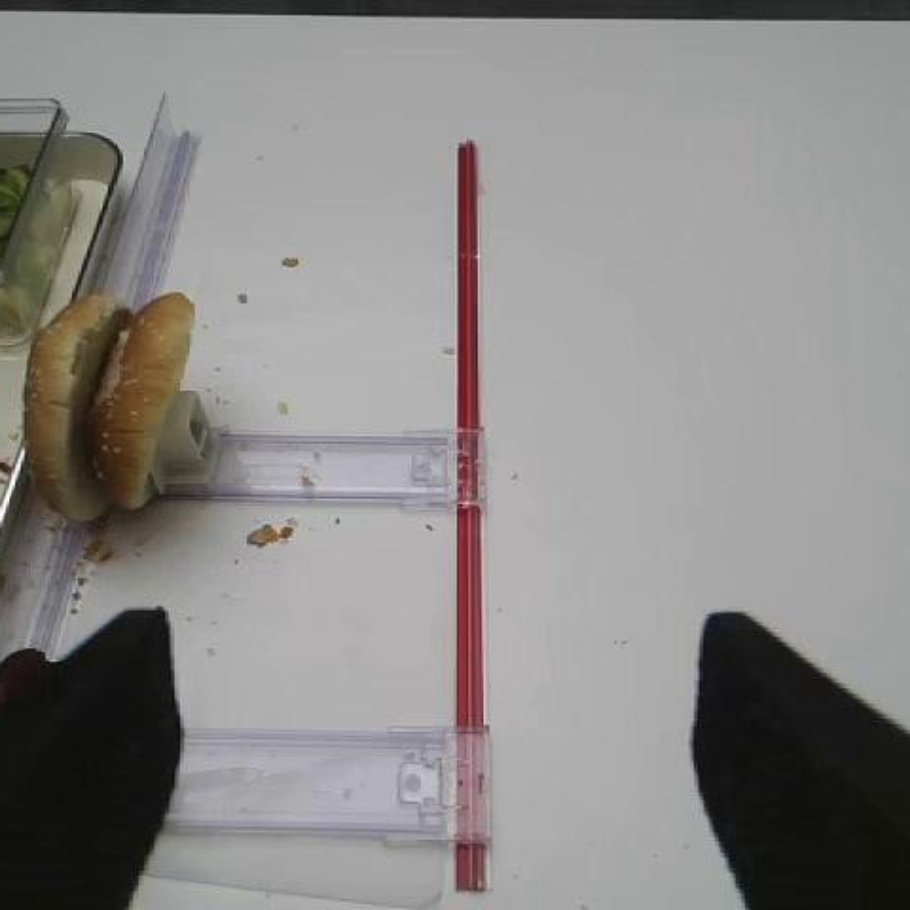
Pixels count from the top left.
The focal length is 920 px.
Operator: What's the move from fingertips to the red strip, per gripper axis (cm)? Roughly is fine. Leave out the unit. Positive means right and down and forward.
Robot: 1, 17, 14
